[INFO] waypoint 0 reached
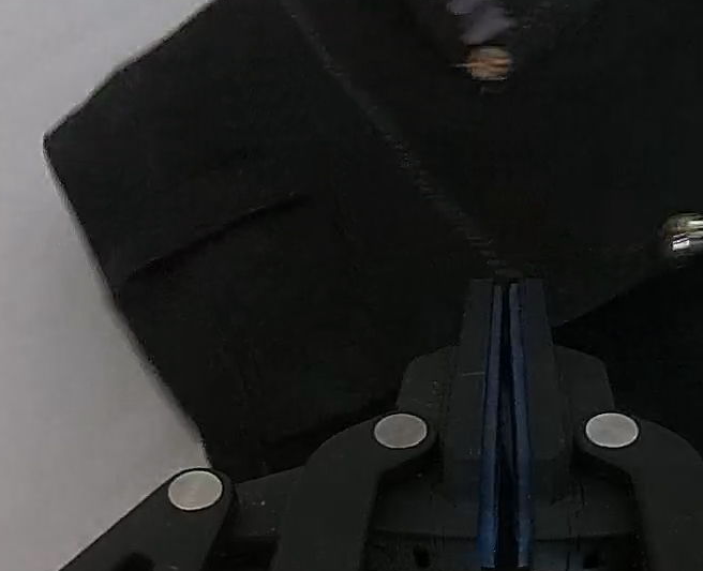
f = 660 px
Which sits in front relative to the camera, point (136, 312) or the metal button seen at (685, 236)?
the metal button seen at (685, 236)
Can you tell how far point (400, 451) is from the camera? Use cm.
8.6 cm
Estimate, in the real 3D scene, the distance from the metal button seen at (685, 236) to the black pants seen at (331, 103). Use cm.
12.4 cm
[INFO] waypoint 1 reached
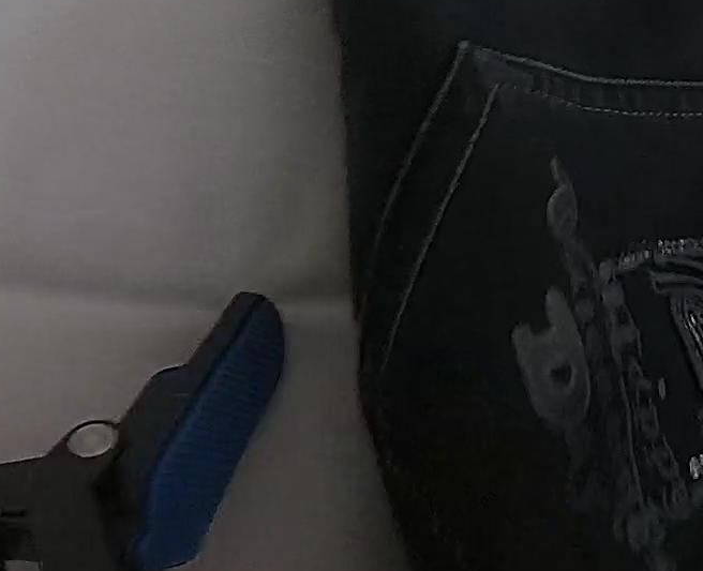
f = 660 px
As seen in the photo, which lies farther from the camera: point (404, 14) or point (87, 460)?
point (404, 14)
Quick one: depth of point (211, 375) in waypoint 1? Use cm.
9.7 cm
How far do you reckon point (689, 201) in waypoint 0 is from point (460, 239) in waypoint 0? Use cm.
6.9 cm
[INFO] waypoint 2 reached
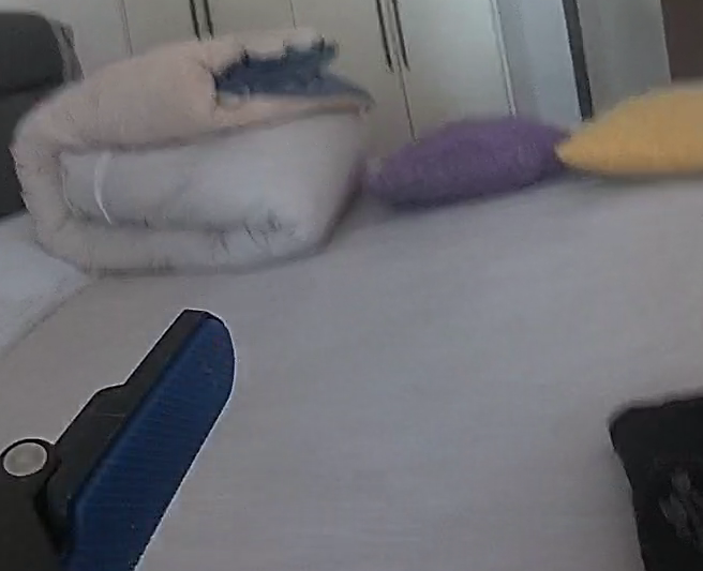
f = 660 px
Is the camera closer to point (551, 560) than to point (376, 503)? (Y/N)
Y
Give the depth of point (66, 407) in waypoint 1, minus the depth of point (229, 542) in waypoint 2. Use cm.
-50.6 cm
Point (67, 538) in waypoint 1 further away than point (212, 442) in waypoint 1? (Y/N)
N
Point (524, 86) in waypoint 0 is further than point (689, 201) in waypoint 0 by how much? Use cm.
2.8 cm
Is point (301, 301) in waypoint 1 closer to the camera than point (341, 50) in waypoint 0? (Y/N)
Y
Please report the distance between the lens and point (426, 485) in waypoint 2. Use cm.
63.5 cm
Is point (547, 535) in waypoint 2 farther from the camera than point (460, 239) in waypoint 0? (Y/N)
Y
